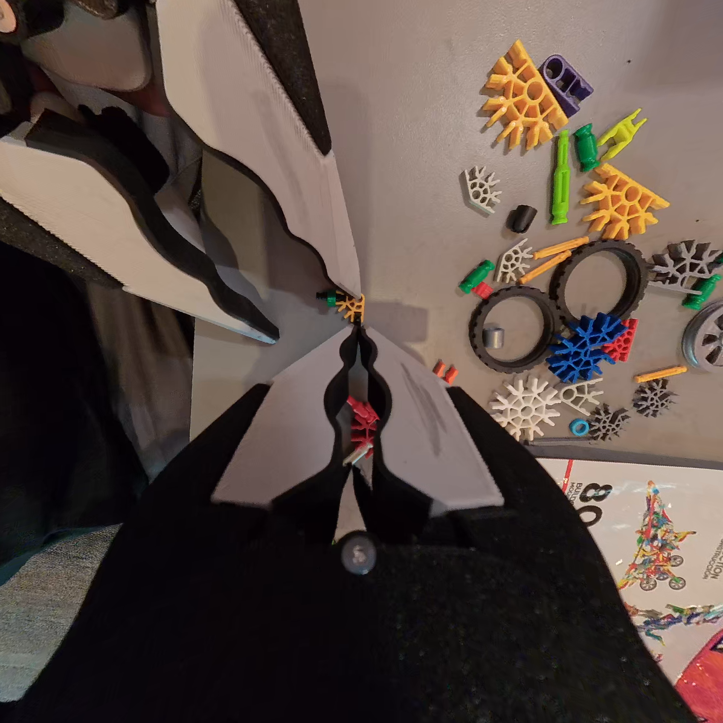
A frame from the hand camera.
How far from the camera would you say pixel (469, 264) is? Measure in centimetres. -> approx. 14.9 cm
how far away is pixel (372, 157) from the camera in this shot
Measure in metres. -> approx. 0.135 m
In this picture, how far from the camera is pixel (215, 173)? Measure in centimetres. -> approx. 13.5 cm
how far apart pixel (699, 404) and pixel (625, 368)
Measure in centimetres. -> approx. 5.3 cm
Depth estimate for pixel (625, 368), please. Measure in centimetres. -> approx. 16.6 cm
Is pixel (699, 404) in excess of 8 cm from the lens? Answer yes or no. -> yes
